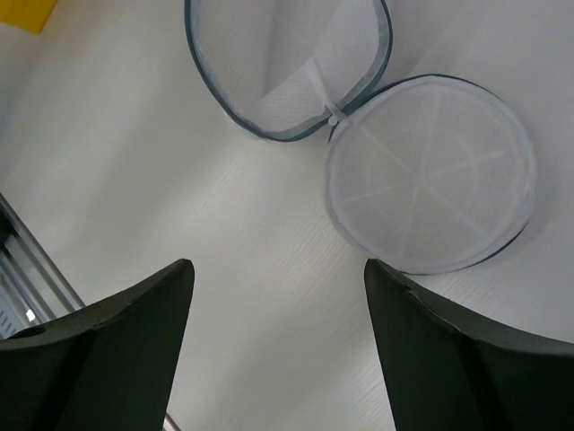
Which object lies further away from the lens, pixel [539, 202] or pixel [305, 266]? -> Pixel [305, 266].
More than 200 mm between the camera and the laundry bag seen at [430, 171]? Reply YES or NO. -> YES.
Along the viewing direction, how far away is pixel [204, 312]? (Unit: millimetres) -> 373 mm.
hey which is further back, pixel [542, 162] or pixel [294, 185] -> Pixel [294, 185].
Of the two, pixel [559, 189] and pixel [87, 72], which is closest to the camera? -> Pixel [559, 189].
